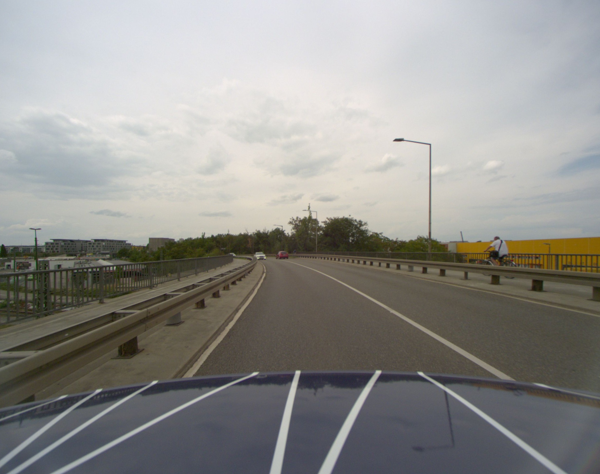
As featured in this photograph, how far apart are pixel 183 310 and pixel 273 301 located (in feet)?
11.8

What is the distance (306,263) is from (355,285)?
1297cm

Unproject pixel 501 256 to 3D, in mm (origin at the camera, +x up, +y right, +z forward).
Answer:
(-780, 7976, 9436)

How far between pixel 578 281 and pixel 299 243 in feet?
164

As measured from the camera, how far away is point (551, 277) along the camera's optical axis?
606cm

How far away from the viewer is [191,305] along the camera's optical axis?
15.5 feet

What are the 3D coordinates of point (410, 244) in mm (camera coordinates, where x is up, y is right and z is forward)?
(-1509, 23372, 50249)

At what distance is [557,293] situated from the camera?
624 centimetres

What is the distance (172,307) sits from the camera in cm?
442

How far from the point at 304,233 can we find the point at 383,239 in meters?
16.7

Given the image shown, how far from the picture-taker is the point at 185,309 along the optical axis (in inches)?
173

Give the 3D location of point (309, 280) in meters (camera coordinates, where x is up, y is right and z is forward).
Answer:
(-2.04, 0.44, 11.16)

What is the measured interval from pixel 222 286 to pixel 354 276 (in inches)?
281

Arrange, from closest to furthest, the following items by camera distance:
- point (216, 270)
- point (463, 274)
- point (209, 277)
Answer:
1. point (463, 274)
2. point (209, 277)
3. point (216, 270)

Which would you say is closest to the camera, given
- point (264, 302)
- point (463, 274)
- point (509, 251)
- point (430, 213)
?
point (264, 302)

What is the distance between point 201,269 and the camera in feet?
45.9

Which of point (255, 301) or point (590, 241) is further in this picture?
point (590, 241)

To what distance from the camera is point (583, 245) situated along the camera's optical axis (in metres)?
78.3

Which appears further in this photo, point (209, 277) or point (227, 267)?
point (227, 267)

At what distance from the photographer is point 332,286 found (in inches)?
356

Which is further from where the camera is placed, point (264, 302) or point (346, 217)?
point (346, 217)

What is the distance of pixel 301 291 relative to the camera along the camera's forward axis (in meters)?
9.11

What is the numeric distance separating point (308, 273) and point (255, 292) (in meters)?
5.26
